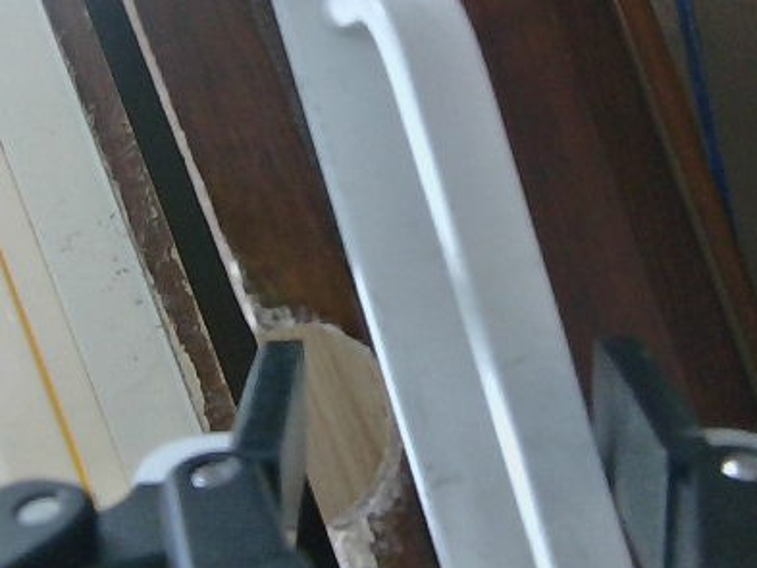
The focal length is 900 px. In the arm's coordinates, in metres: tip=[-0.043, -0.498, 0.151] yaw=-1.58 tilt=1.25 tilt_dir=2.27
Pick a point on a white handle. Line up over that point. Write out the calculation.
White handle: pixel (432, 284)
Spot straight below the gripper: (449, 369)
Error right in the picture: about -0.013 m
Error up in the picture: about 0.008 m
Picture right, in the arm's axes = (cos(yaw), sin(yaw)) = (cos(-1.58), sin(-1.58)) = (-0.009, -1.000)
Picture up, in the arm's axes = (-sin(yaw), cos(yaw)) = (1.000, -0.009)
Move = error right * picture right + error up * picture up = -0.013 * (-0.009, -1.000) + 0.008 * (1.000, -0.009) = (0.008, 0.013) m
New position = tip + move = (-0.043, -0.498) + (0.008, 0.013) = (-0.035, -0.485) m
Distance to move = sqrt(0.008^2 + 0.013^2) = 0.015 m
Lined up already (within 0.02 m)? 0.015 < 0.02, so yes
